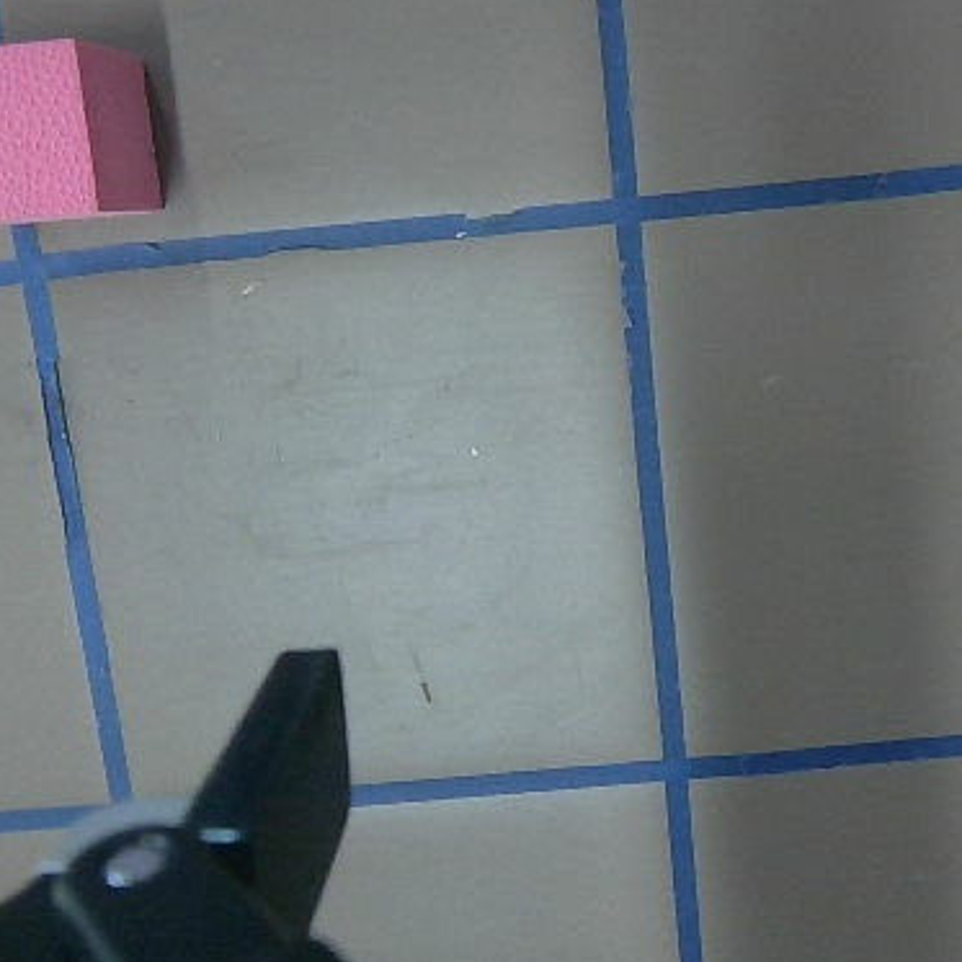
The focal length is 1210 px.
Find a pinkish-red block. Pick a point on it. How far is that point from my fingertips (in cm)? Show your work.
Where the fingertips would meet: at (706, 668), depth ≈ 15.9 cm
Pinkish-red block: at (34, 132), depth ≈ 41.2 cm
Ahead = object depth - fingertip depth = 41.2 - 15.9 = 25.3 cm
Right of the fingertips ≈ -21.2 cm
Down from the fingertips ≈ -12.2 cm
Distance = √(ahead² + right² + down²) = √(25.3² + (-21.2)² + (-12.2)²) = 35.2 cm
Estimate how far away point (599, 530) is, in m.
0.50
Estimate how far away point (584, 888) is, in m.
0.52
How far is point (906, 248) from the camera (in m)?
0.47
